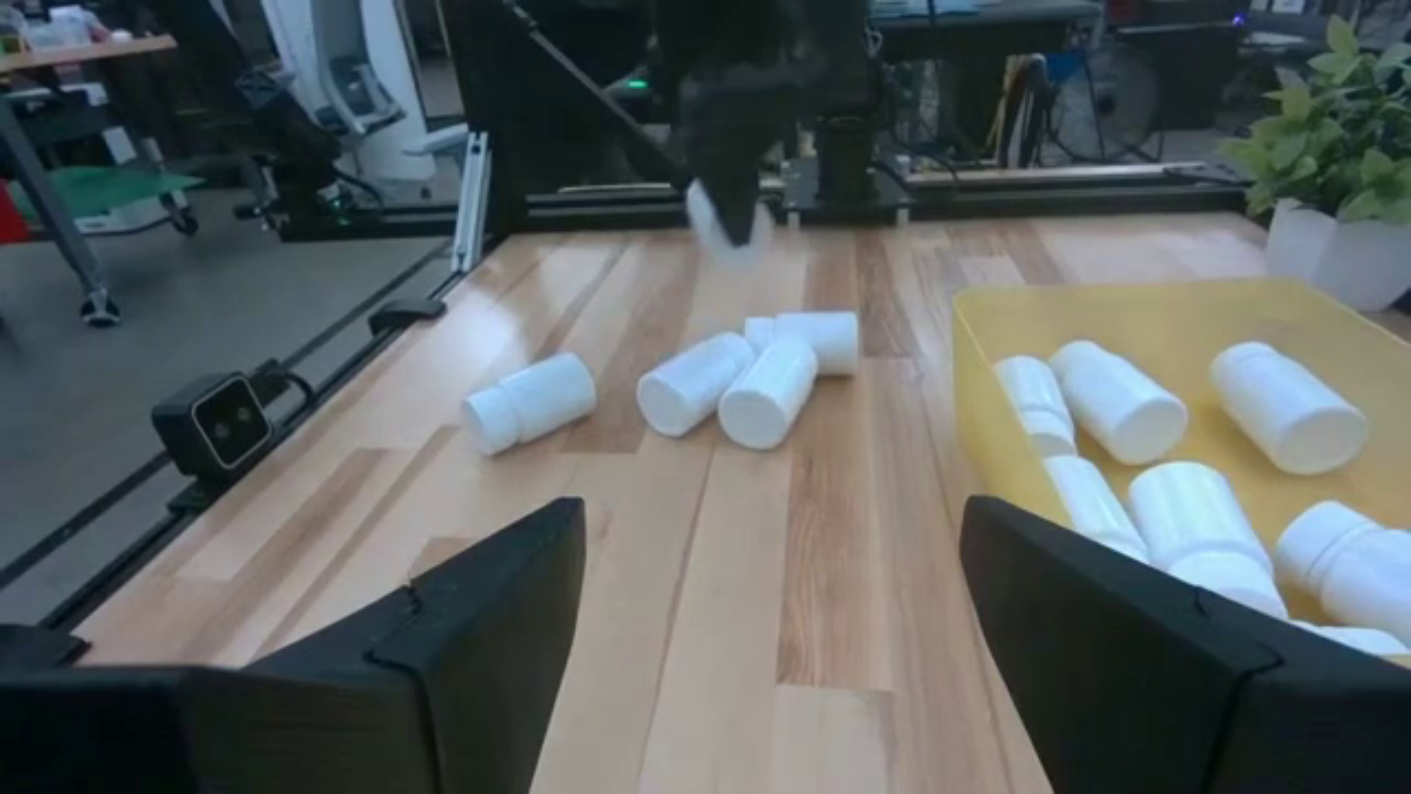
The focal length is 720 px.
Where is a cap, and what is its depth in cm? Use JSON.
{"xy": [492, 420], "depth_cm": 39.6}
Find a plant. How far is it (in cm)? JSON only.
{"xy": [1326, 153], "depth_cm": 44.5}
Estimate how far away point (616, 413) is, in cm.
44.2
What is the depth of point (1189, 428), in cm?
38.2
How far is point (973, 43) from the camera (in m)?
1.063
